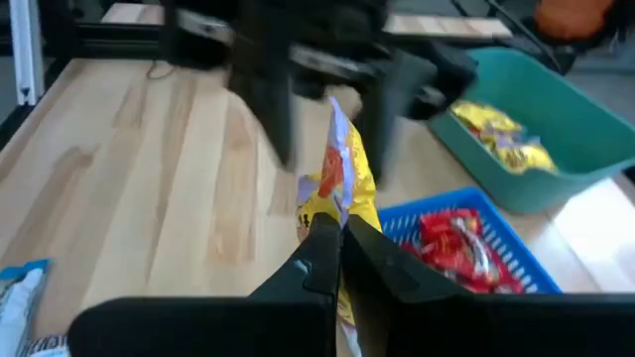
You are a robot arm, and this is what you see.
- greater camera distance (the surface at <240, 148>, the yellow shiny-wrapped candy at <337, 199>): The surface at <240, 148>.
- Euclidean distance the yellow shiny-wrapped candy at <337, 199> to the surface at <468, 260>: 7.6 inches.
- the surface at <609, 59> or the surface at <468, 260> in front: The surface at <468, 260>.
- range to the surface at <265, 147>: 14.9 inches.
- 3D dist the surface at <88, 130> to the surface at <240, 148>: 7.1 inches.
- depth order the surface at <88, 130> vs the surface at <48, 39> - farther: The surface at <48, 39>.
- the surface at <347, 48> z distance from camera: 7.4 inches.
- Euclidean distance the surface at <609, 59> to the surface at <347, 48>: 117.6 inches.
